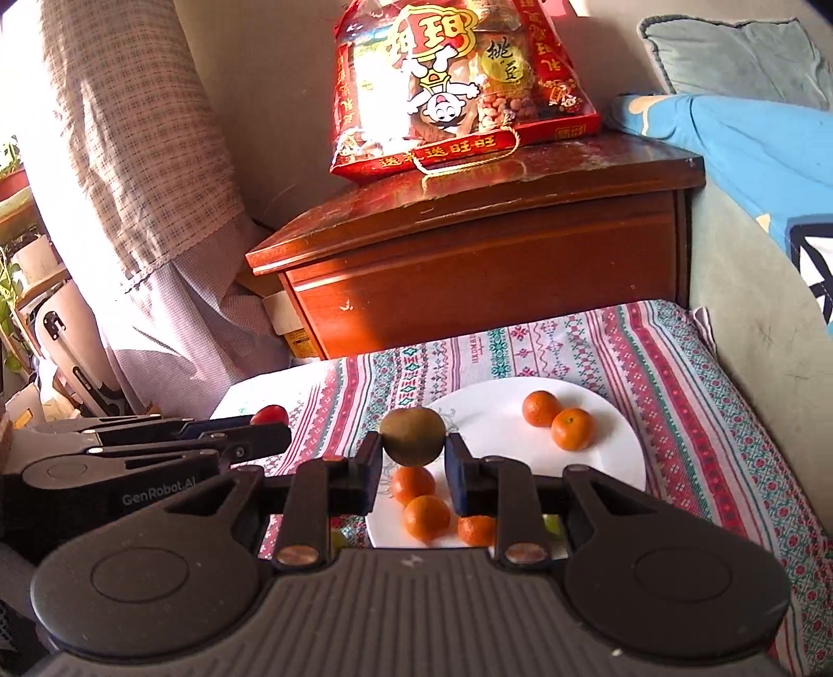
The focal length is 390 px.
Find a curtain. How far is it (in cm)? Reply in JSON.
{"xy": [120, 157], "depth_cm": 41.7}
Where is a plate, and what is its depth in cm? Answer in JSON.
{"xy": [615, 448], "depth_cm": 24.4}
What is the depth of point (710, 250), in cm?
28.0
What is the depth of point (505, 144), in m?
0.474
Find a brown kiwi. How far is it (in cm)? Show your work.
Pixel: (413, 436)
Edges: (410, 408), (416, 466)
Apparent size = sqrt((416 - 410)**2 + (466 - 408)**2) = 58 px
Actual size ~ 2.2 cm
Distance from the camera = focal length * actual size / apparent size = 390 * 2.2 / 58 = 14.8 cm
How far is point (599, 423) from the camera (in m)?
0.267
